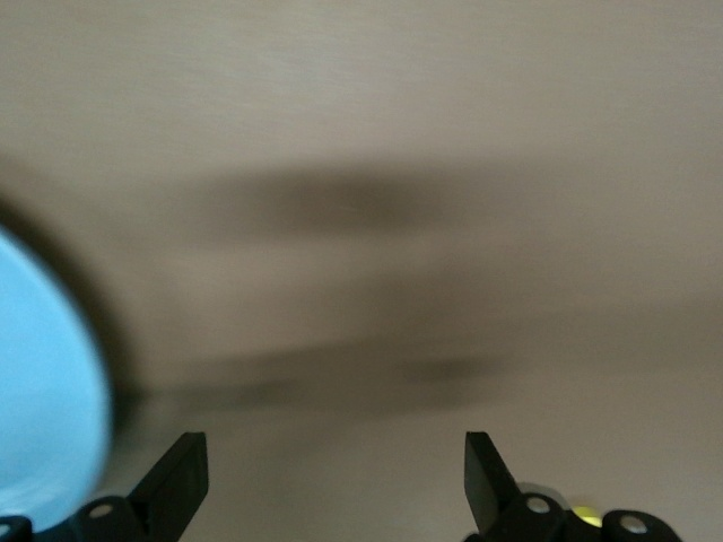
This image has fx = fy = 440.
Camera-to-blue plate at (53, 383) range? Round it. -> ~0.20 metres.
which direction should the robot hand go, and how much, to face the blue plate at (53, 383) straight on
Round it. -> Left 0.13 metres and up 0.01 metres.
